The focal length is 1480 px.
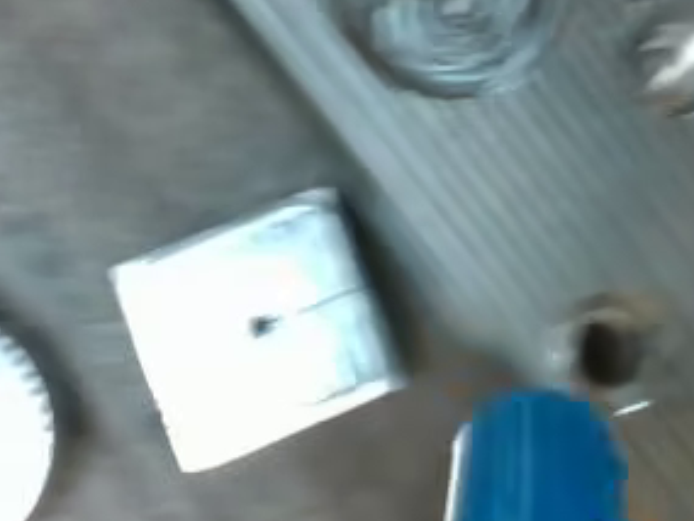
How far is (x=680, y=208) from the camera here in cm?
23.5

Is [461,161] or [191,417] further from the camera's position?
[191,417]

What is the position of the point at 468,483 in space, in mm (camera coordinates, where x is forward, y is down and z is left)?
(126, 19, -10)

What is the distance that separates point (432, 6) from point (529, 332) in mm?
56

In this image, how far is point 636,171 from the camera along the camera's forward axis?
0.236 meters

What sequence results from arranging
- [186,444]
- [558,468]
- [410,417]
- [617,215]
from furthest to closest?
[410,417] > [186,444] > [617,215] > [558,468]

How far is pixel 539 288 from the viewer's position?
0.774 ft

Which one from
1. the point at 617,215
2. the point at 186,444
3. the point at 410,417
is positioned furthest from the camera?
the point at 410,417

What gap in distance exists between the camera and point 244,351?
0.870ft

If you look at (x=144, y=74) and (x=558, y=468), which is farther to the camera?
(x=144, y=74)

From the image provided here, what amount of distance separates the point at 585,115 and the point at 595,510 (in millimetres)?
127

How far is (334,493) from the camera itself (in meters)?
0.292

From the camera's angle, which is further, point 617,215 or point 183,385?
point 183,385

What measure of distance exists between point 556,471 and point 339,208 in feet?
0.477

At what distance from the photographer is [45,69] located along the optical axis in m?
0.300

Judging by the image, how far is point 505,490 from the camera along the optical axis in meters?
0.121

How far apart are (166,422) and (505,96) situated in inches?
3.95

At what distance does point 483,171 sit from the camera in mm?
238

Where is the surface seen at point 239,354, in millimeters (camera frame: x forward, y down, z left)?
(265, 17, 19)

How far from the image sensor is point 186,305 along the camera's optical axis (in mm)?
266

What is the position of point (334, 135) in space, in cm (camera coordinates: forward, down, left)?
(24.1, -2.0, 0.2)

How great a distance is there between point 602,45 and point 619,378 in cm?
5.4
